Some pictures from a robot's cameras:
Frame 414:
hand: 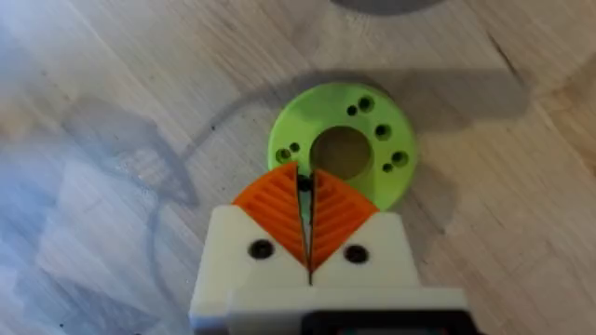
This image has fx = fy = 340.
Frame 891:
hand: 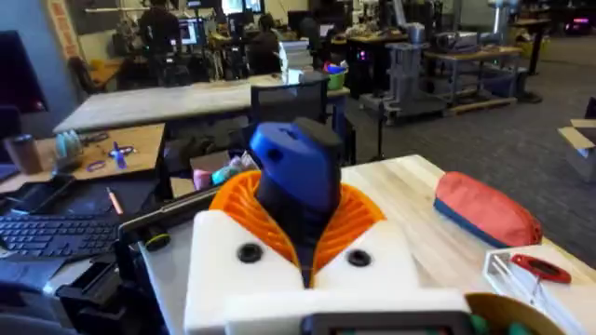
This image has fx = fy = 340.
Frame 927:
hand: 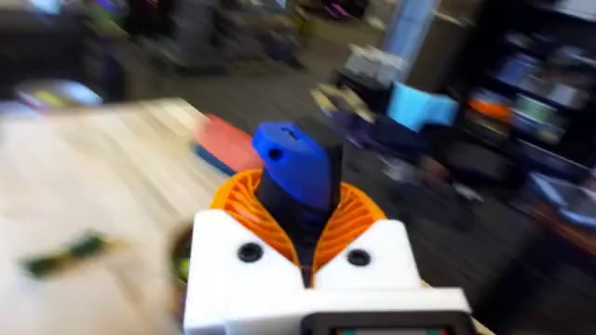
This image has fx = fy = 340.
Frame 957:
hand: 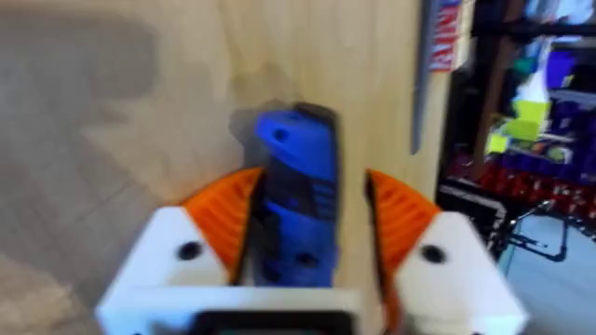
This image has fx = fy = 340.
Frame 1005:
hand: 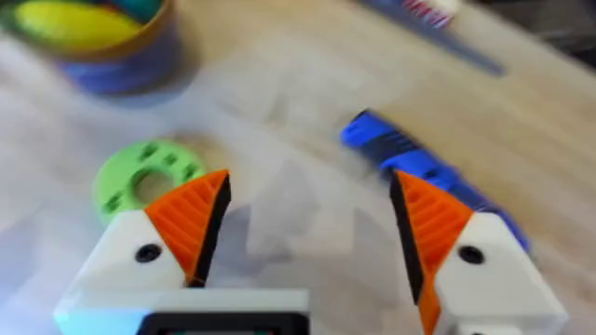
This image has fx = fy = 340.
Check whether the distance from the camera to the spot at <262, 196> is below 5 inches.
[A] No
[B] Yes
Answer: A
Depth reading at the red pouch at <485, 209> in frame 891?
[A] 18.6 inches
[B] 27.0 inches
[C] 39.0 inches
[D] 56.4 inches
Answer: B
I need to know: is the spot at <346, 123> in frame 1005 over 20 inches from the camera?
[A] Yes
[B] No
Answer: B
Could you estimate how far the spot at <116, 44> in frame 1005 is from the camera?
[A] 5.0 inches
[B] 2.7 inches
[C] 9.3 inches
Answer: C
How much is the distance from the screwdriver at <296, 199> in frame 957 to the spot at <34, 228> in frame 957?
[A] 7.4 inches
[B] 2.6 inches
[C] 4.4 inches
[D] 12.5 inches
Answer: C
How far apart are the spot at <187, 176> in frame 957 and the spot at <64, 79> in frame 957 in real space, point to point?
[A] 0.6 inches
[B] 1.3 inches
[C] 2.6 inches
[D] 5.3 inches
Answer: C
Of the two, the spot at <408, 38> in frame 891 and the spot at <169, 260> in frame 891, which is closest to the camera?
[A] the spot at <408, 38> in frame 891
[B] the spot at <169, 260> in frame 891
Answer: B
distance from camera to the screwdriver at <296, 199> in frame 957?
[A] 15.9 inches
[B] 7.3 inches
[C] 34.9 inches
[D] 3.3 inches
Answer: B
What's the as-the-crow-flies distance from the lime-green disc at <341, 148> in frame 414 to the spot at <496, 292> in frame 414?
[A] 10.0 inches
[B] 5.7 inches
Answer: B
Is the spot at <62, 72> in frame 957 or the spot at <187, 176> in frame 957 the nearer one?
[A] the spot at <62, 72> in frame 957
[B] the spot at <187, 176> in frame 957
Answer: A
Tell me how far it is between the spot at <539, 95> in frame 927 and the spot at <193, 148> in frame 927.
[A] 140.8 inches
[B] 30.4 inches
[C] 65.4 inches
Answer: A
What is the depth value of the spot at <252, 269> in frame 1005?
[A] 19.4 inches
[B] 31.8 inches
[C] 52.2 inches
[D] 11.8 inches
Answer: D
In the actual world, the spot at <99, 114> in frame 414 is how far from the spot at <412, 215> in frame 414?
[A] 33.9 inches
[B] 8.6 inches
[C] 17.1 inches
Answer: B
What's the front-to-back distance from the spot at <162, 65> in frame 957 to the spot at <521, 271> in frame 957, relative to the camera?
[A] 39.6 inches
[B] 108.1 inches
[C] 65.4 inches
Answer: B
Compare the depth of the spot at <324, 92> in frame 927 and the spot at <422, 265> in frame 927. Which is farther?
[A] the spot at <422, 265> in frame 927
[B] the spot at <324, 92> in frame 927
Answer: B
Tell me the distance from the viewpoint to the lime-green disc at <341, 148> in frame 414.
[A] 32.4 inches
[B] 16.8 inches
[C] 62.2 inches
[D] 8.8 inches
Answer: D
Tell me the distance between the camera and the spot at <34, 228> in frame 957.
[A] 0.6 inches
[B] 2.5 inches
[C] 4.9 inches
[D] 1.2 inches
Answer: C
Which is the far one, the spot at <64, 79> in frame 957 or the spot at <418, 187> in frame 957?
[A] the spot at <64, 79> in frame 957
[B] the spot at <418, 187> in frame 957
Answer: B
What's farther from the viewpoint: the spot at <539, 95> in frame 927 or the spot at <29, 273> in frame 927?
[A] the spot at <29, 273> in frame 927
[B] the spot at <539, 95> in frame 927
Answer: B
